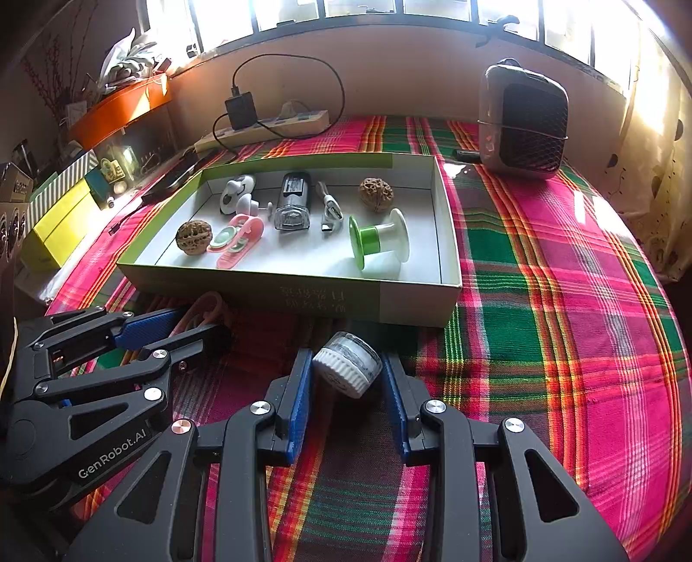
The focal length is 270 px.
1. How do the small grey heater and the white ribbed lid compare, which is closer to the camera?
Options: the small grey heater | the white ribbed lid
the white ribbed lid
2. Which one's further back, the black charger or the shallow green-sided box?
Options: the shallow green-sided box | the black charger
the black charger
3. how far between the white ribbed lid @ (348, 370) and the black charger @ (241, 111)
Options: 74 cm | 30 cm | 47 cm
47 cm
